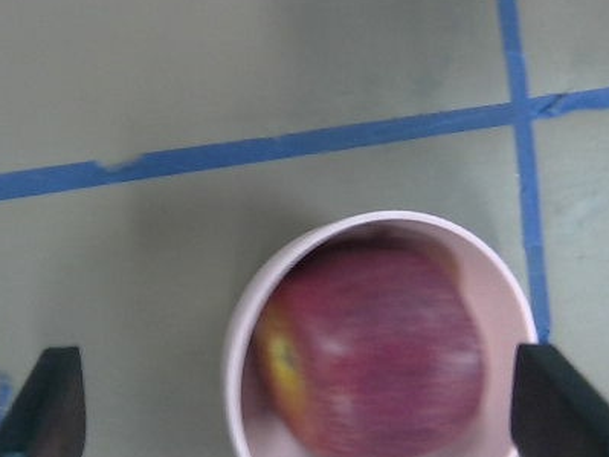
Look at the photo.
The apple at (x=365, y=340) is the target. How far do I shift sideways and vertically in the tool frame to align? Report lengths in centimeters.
Move 2.7 centimeters right and 2.5 centimeters down.
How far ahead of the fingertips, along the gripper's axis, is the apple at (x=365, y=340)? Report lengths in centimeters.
About 7.5 centimeters along the axis.
